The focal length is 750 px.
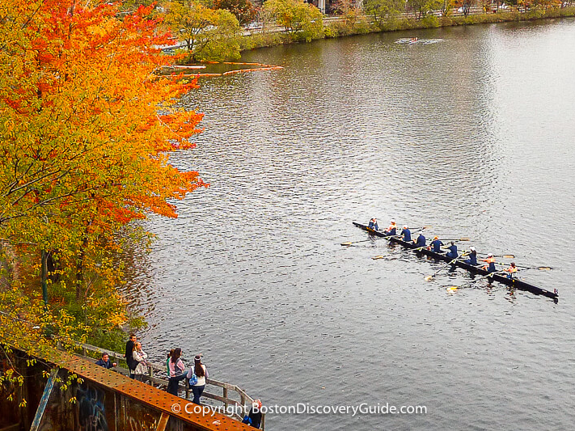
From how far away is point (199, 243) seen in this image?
51105 mm

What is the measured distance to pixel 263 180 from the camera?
64.0 m

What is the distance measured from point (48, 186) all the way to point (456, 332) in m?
23.1

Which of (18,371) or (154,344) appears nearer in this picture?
(18,371)

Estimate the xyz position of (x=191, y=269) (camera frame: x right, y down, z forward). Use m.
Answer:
(-6.04, 3.40, 47.01)

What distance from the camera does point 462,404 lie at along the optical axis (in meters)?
32.8

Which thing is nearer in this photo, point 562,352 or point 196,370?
point 196,370

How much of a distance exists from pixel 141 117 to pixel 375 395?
16.7 meters

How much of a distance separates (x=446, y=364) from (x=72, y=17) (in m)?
25.2

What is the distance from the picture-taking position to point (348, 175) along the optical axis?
2588 inches

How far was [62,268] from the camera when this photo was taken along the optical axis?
3932cm

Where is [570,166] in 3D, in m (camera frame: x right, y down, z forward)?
(25.32, -4.41, 66.41)

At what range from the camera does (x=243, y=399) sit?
84.0 feet

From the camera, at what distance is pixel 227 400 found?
87.5ft

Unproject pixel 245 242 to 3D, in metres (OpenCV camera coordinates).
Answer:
(-2.89, 1.83, 51.37)

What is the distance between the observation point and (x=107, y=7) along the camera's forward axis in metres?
42.5

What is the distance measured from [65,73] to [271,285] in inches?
690

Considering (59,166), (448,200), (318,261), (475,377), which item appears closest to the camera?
(59,166)

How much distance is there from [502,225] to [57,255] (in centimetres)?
3598

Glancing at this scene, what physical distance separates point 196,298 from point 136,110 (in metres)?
13.6

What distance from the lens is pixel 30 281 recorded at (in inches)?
1580

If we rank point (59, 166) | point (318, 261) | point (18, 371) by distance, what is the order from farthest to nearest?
point (318, 261) > point (18, 371) > point (59, 166)

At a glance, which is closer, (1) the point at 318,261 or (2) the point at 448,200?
(1) the point at 318,261
